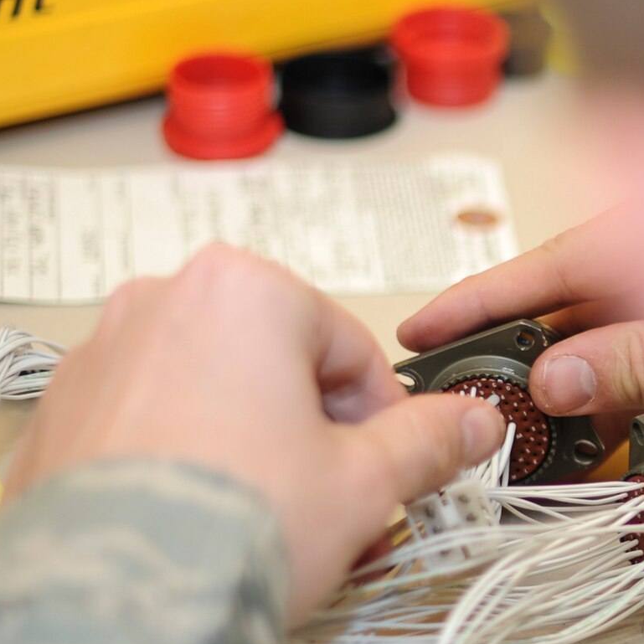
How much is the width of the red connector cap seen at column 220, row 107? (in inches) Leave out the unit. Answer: 1.1
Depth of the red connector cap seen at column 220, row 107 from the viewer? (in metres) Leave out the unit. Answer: 0.447
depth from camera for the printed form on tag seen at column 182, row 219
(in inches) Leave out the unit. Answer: 17.0
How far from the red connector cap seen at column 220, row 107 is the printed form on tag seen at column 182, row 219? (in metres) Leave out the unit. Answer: 0.034
